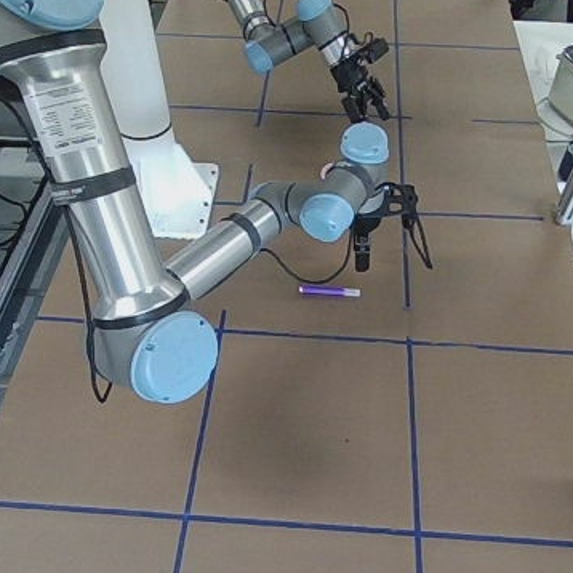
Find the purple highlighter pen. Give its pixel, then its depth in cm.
(341, 292), 131.1 cm
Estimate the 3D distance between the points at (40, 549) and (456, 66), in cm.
177.0
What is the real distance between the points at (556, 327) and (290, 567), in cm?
75.4
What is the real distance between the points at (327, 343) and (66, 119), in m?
0.731
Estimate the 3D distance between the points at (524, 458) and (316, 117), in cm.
112.1
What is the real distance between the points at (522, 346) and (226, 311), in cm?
63.1
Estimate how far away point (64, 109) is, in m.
0.604
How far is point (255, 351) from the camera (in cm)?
122.4
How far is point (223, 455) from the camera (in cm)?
109.0
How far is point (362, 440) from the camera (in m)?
1.107
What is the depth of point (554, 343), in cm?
123.6
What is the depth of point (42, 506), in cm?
103.7
